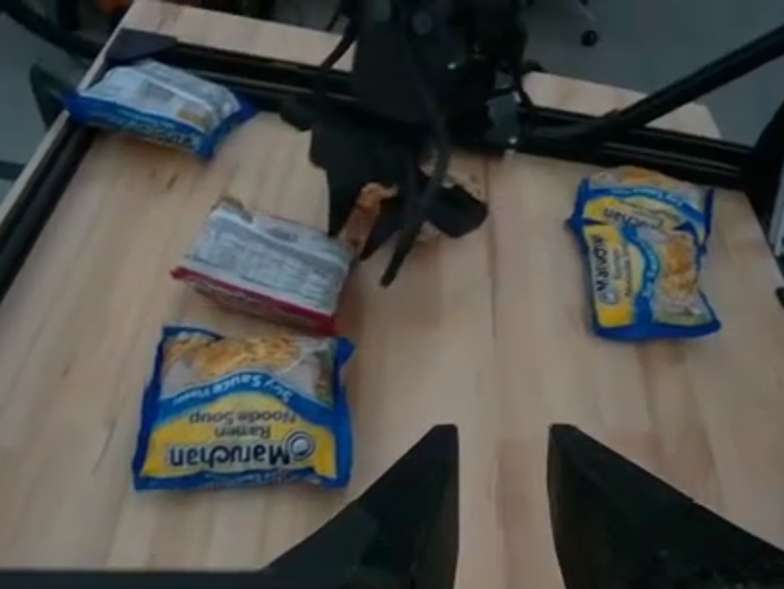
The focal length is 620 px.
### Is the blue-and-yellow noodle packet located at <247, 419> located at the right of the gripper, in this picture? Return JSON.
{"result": false}

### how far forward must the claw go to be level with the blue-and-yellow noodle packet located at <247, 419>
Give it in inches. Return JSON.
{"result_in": 10.7}

